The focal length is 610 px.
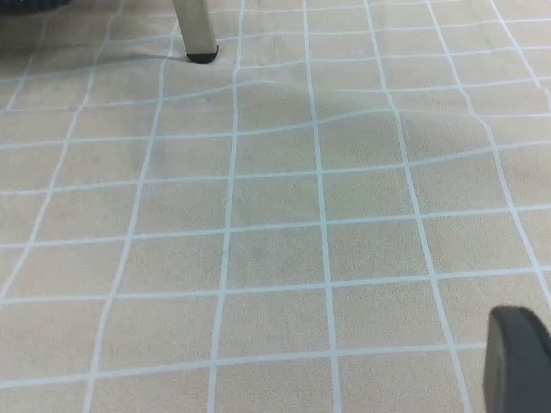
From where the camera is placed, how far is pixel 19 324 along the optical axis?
0.907 feet

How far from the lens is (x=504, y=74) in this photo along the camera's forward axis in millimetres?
381

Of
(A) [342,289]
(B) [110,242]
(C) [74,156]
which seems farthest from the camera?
(C) [74,156]

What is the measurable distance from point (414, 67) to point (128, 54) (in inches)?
7.81

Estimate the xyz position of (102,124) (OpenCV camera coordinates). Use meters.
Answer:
(-0.103, -0.049, 0.380)

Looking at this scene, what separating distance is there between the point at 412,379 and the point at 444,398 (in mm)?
14

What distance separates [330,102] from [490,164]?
10.8 centimetres

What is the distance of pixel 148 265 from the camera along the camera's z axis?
29.3 cm

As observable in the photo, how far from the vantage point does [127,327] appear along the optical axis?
269 millimetres

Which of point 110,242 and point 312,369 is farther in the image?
point 110,242

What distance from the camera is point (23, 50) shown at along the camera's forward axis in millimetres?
455

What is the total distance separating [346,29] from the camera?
44.1 cm

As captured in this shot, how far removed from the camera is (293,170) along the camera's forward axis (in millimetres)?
333

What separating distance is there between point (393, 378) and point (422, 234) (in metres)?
0.080

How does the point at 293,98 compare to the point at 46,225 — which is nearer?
the point at 46,225

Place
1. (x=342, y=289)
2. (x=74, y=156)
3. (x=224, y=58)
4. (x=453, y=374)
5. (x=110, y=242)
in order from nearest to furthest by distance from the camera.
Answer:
(x=453, y=374) < (x=342, y=289) < (x=110, y=242) < (x=74, y=156) < (x=224, y=58)

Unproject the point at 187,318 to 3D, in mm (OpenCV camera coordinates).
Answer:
(-38, 48, 268)

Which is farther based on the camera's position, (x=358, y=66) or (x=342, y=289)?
(x=358, y=66)

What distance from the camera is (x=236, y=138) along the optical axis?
0.359 metres

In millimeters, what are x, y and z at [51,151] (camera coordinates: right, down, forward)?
(-127, -31, 365)

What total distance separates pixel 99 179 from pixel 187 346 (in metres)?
0.126

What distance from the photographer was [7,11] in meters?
0.369

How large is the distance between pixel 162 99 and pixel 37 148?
0.078 meters
